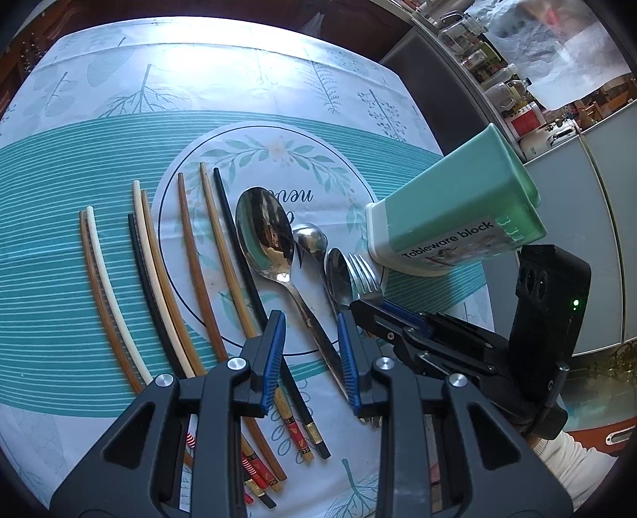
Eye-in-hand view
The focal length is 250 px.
If I'm looking through this camera, how far away is point 393,386?
about 2.5 in
From the camera, how far is point 431,366?
about 4.7 in
Would point 335,107 be more than 6 in from the camera in this shot? Write 1 for yes and 0 for no.
1
Less than 6 in between the lens and point 352,290? Write 1 for yes and 0 for no.
0
distance from camera to point 205,244?
about 7.0 in
is the camera less than 5.4 in away from point 325,404
Write 1 for yes and 0 for no.
0
What's the length of the vector from point 393,386 to point 164,250?
about 6.9 in
